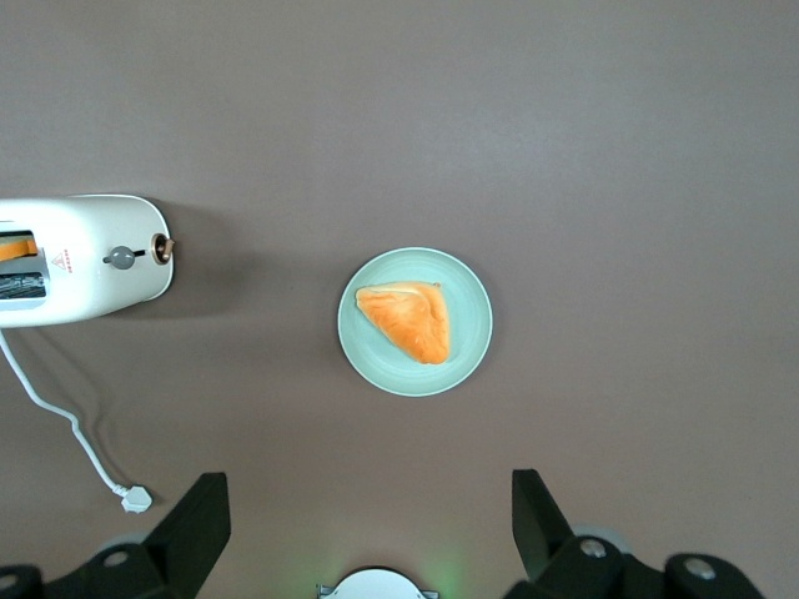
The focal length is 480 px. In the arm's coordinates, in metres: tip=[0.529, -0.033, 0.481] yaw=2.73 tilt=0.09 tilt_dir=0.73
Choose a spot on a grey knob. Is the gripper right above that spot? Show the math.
Grey knob: pixel (120, 257)
Going straight down, the gripper lands at: (412, 265)
Gap right in the image ≈ -0.293 m
Gap up in the image ≈ 0.032 m
Image right, in the arm's axes = (cos(yaw), sin(yaw)) = (cos(2.73), sin(2.73)) = (-0.916, 0.400)
Image up, in the arm's axes = (-sin(yaw), cos(yaw)) = (-0.400, -0.916)
Move = gap right × image right + gap up × image up = -0.293 × (-0.916, 0.400) + 0.032 × (-0.400, -0.916) = (0.256, -0.147) m
Goal = tip + move = (0.529, -0.033) + (0.256, -0.147) = (0.785, -0.180) m
Distance to move = √(0.256² + (-0.147)²) = 0.295 m
Lined up (within 0.02 m)? 0.295 ≥ 0.02, so no
